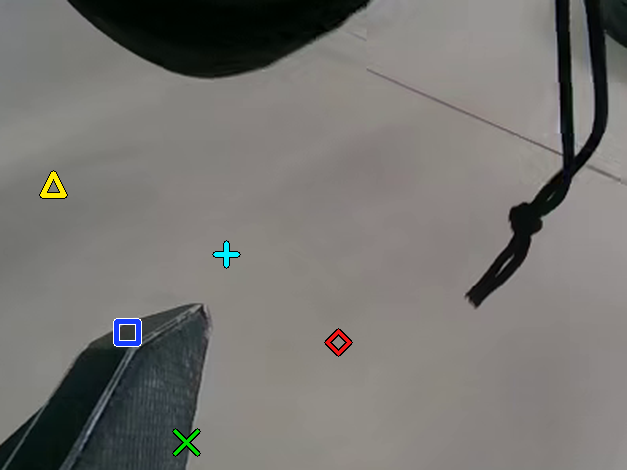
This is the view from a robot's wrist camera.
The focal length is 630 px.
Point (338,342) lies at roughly eighteen centimetres from the camera.
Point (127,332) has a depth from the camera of eight centimetres.
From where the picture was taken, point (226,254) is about twenty-two centimetres away.
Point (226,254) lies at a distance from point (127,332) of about fourteen centimetres.
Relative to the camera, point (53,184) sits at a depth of twenty-seven centimetres.
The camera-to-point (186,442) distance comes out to nine centimetres.
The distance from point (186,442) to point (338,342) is ten centimetres.
